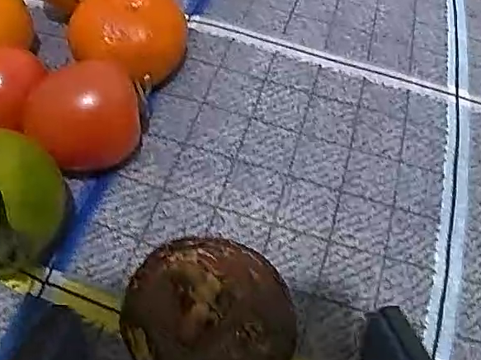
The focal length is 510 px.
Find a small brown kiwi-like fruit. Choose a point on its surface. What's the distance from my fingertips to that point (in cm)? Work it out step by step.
Where the fingertips would meet: at (226, 321), depth ≈ 12.9 cm
Small brown kiwi-like fruit: at (210, 330), depth ≈ 10.0 cm
Forward = object depth - fingertip depth = 10.0 - 12.9 = -2.9 cm
Right of the fingertips ≈ -0.3 cm
Down from the fingertips ≈ -0.6 cm
Distance = √(forward² + right² + down²) = √((-2.9)² + (-0.3)² + (-0.6)²) = 3.0 cm
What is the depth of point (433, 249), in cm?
13.5
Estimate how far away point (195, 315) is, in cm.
10.0
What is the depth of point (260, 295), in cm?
10.7
